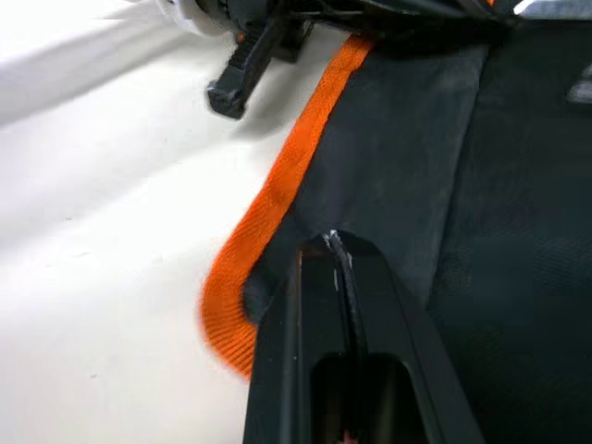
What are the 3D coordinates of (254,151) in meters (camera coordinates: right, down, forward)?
(-0.015, -0.025, 0.133)

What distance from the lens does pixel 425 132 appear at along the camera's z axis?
0.398ft

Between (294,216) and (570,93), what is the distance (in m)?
0.095

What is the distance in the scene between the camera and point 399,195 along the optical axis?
0.362 feet

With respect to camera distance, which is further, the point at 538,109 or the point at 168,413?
the point at 538,109

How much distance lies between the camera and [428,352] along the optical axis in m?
0.058

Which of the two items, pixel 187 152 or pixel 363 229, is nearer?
pixel 363 229

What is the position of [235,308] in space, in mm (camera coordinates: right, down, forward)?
(-15, 23, 95)

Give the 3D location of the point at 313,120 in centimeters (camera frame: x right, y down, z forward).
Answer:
(0.7, -3.6, 13.2)

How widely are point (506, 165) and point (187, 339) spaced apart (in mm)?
103

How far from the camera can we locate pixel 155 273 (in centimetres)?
11.1

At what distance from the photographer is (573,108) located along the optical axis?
4.31 inches

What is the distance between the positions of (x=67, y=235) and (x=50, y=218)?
1.3 cm

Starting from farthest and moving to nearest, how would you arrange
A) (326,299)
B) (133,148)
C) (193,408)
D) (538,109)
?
(133,148) → (538,109) → (193,408) → (326,299)

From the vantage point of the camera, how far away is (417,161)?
0.380 feet

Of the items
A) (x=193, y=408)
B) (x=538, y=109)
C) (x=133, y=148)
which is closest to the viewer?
(x=193, y=408)

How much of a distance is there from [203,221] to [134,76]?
3.96 inches

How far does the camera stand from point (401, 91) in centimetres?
13.4

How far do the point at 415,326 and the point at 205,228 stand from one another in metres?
0.075

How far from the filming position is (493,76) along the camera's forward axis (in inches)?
4.98

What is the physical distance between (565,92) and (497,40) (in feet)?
0.108

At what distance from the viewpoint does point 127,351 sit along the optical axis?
99 millimetres

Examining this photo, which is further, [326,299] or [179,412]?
[179,412]
